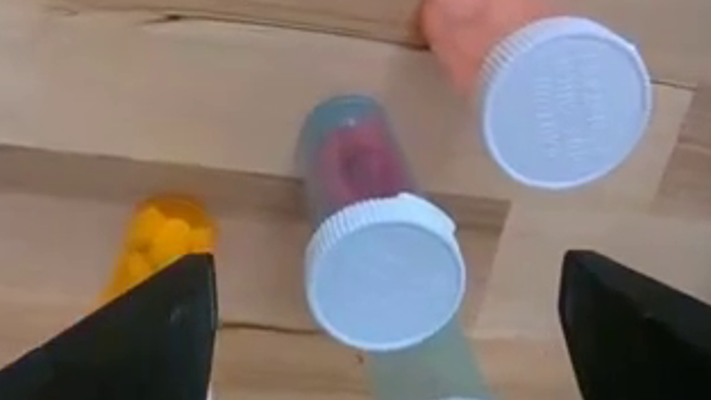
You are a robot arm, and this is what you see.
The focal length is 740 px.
Q: Check whether the camera can see a pink-orange bottle. Write 1 for yes and 0 for no.
A: 1
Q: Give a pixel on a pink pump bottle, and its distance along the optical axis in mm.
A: pink pump bottle not visible
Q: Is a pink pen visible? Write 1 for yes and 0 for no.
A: 0
